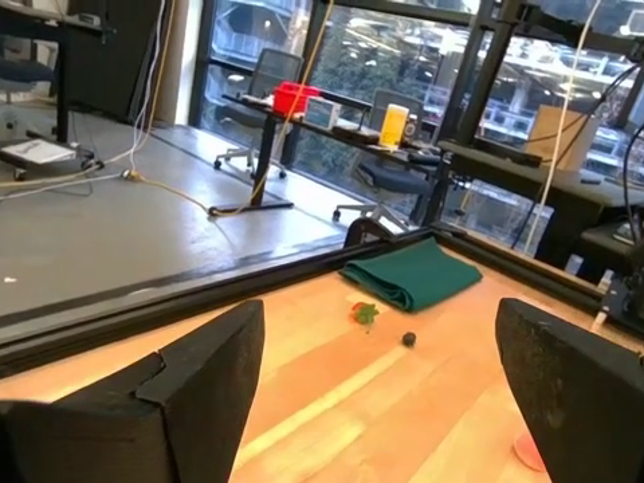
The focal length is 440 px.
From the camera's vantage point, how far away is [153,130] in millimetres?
4343

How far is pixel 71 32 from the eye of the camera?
109.97 inches

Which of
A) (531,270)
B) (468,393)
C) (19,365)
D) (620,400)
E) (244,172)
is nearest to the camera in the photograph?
(620,400)

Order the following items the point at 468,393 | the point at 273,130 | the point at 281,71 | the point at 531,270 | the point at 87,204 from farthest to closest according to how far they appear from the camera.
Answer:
the point at 281,71 → the point at 273,130 → the point at 87,204 → the point at 531,270 → the point at 468,393

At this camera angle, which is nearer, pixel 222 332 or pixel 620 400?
pixel 620 400

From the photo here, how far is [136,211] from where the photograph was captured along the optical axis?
2.69 metres

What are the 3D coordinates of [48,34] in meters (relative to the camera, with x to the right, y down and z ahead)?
(-1.654, -1.256, 2.670)

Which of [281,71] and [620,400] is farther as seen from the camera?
[281,71]

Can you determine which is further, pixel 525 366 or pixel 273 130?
pixel 273 130

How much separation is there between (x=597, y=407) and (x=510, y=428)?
36.4cm

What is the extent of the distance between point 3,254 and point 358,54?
2.90m

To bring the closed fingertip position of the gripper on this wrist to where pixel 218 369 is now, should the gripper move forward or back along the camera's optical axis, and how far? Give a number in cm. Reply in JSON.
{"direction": "back", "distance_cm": 2.7}

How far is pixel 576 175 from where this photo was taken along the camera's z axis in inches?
45.05

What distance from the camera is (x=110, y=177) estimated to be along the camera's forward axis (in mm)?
3094

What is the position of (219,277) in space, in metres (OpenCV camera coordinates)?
(-0.109, 0.038, 0.467)

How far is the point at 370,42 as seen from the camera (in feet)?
11.71

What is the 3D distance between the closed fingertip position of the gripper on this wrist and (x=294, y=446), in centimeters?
23.6

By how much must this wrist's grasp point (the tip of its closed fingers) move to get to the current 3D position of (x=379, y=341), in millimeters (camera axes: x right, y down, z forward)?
(47, 86, 350)

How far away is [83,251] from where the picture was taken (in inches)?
83.25

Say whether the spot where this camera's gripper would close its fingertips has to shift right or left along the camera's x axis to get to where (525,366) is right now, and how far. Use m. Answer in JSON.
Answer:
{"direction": "right", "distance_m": 0.028}

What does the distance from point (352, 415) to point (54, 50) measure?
11.800ft

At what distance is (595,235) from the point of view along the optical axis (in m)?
0.94

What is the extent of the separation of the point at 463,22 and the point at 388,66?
68.0 cm

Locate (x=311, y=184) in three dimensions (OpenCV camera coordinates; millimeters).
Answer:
(-89, -521, 4000)

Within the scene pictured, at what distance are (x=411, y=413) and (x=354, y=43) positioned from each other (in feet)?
12.25

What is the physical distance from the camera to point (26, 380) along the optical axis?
1.001ft

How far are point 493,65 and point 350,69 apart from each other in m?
2.77
